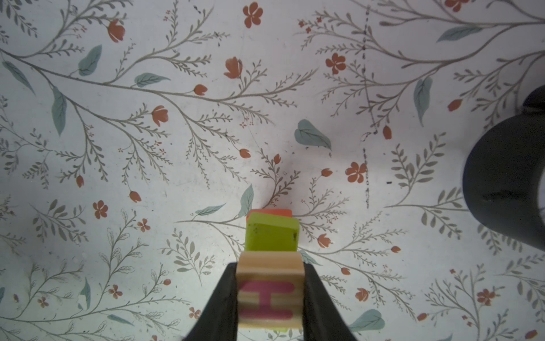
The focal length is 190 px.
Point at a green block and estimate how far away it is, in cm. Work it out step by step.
Pixel: (271, 236)
Edges: (246, 229), (299, 230)
Apparent span = √((299 − 246)² + (230 − 229)²) = 53 px
Actual span ≈ 3.0 cm
Depth = focal length × actual span / apparent span = 190 × 3.0 / 53 = 10.8 cm
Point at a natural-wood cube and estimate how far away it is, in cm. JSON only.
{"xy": [270, 295], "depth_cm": 8.4}
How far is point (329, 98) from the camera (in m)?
0.151
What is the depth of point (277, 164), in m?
0.161
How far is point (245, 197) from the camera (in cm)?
16.7
